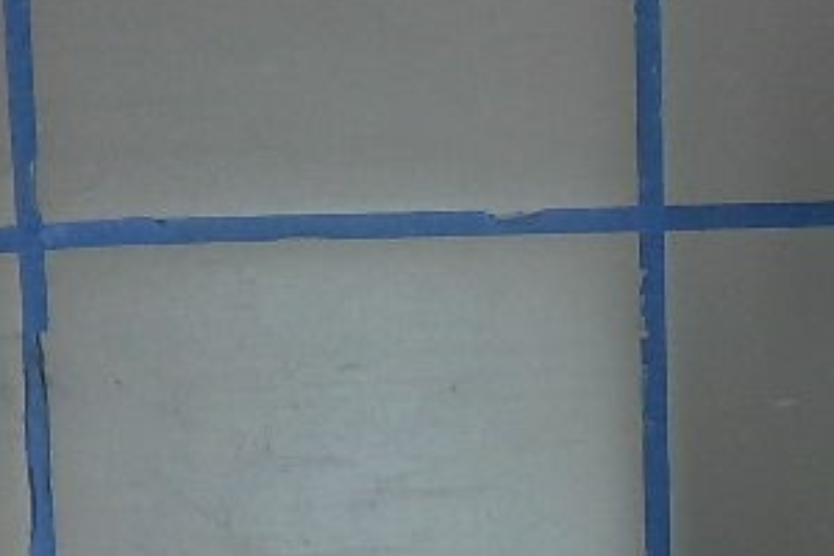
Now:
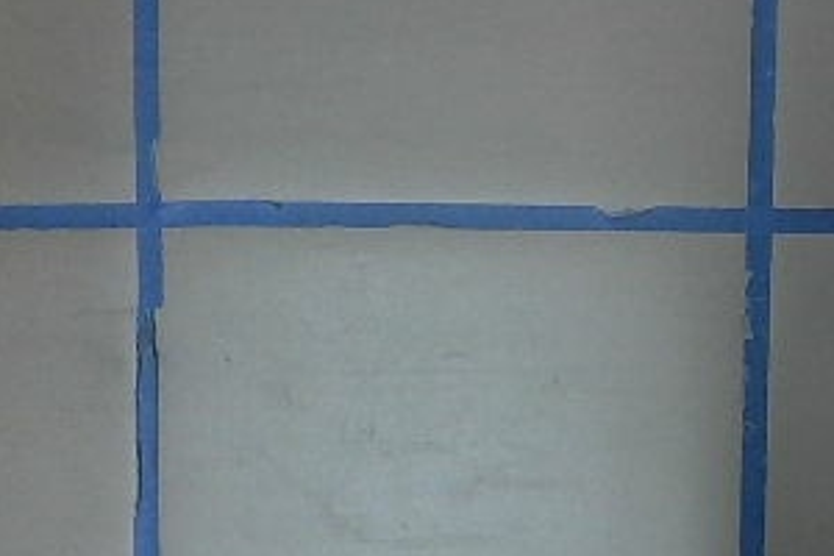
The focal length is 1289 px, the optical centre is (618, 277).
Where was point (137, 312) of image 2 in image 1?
[22, 337]
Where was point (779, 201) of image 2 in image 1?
[670, 198]
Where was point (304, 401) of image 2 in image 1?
[198, 420]
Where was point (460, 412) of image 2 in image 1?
[357, 424]
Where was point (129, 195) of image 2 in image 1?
[9, 219]
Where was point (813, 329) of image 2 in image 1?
[709, 325]
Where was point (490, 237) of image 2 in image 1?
[380, 246]
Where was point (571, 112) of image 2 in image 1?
[456, 117]
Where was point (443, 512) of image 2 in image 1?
[345, 526]
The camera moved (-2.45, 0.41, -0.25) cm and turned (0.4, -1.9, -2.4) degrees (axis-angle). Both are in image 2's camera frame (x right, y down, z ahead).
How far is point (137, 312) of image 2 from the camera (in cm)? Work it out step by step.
Match in image 1: (22, 337)
Lens distortion: small
With the camera's turn undone = (22, 337) rotated by (-0.4, 1.9, 2.4) degrees = (71, 321)
Disparity in x = 71 − 137 = -66 px
Pixels from centre = 71 − 618 = -547 px
Depth = (focal length × move right − pixels from centre × move ahead) / disparity = (1289 × (-2.45) − (-547) × (-0.25)) / (-66) = (-3158.05 − 136.75) / (-66) = -3294.8 / (-66) = 49.9 cm
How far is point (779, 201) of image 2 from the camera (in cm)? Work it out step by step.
Match in image 1: (670, 198)
Lens distortion: small
With the camera's turn undone = (670, 198) rotated by (-0.4, 1.9, 2.4) degrees = (716, 210)
Disparity in x = 716 − 779 = -63 px
Pixels from centre = 716 − 618 = 98 px
Depth = (focal length × move right − pixels from centre × move ahead) / disparity = (1289 × (-2.45) − 98 × (-0.25)) / (-63) = (-3158.05 − (-24.5)) / (-63) = -3133.55 / (-63) = 49.7 cm
